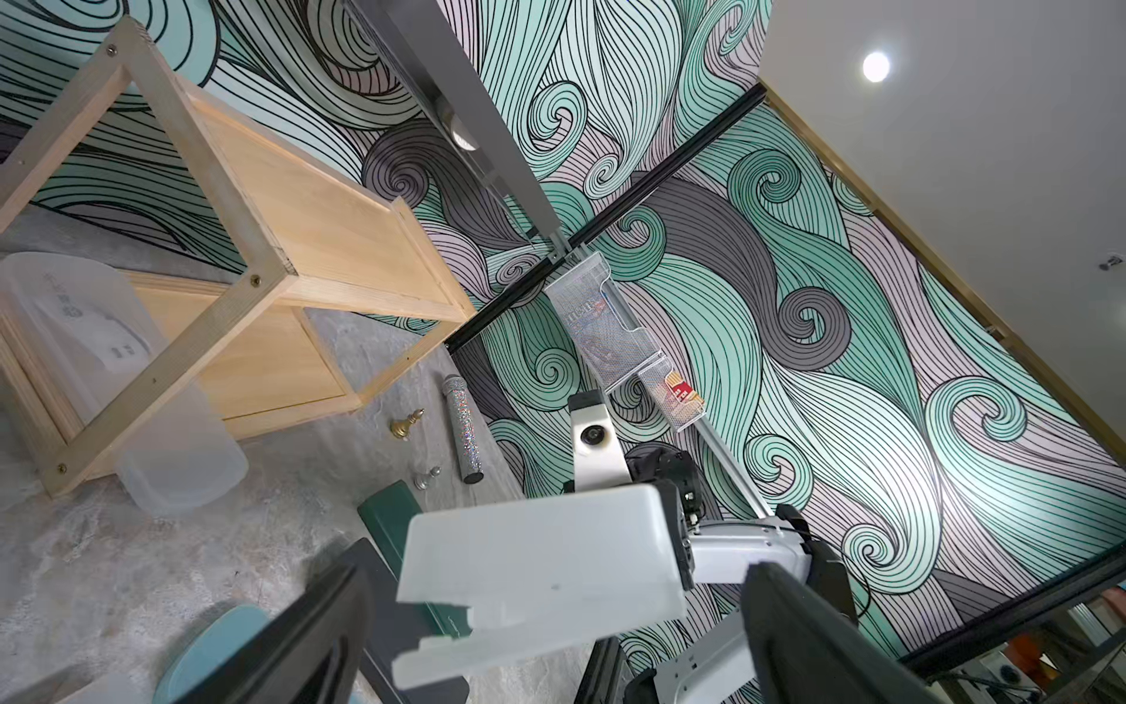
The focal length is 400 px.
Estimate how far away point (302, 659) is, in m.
0.072
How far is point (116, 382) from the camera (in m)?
0.293
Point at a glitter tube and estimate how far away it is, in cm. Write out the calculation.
Pixel: (455, 389)
Opposite edges: (452, 374), (472, 483)
Size in the image = √((472 − 452)² + (483 − 374)²) = 111 px
Real size ≈ 22.3 cm
Distance from the camera = focal length × real size ÷ size in the image = 400 × 22.3 ÷ 111 = 80.4 cm
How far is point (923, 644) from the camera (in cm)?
72.7
